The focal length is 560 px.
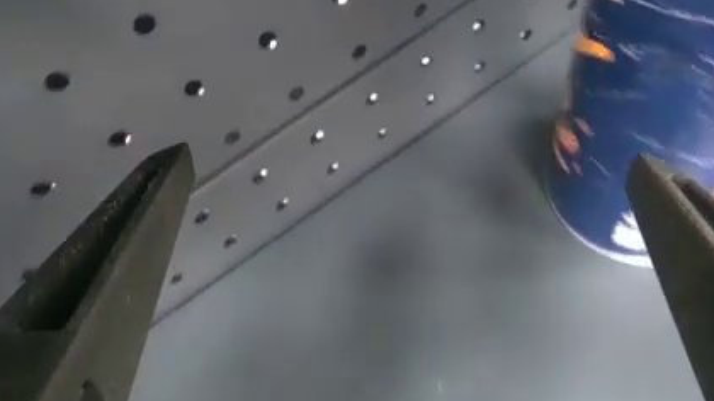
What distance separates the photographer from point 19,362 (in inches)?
2.86

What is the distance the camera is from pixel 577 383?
18.8 centimetres

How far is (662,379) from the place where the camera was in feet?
0.599

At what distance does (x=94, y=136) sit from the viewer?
16.2 cm

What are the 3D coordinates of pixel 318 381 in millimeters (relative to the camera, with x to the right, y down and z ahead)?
(-14, 67, 206)

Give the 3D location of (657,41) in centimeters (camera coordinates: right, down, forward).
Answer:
(6.8, -3.6, 12.4)

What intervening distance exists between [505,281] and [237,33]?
0.421 ft

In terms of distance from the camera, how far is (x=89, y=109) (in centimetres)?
15.5

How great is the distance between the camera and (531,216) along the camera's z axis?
21.7 cm

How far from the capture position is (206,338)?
0.731 ft

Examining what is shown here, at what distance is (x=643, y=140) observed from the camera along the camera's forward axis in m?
0.152

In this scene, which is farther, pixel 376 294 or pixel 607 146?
pixel 376 294

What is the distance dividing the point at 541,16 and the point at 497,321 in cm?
12.8

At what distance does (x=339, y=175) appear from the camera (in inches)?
9.24

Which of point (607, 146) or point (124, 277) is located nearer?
point (124, 277)

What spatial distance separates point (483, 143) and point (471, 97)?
0.076ft

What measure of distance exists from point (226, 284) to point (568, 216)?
5.41 inches

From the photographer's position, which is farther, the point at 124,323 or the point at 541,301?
the point at 541,301

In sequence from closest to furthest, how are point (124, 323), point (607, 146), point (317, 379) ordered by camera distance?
point (124, 323)
point (607, 146)
point (317, 379)

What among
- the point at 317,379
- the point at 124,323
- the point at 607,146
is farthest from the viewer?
the point at 317,379

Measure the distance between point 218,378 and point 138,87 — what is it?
0.115 metres

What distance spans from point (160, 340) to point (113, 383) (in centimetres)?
14.6

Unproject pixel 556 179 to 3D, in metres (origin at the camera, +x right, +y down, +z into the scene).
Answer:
(0.074, -0.008, 0.206)
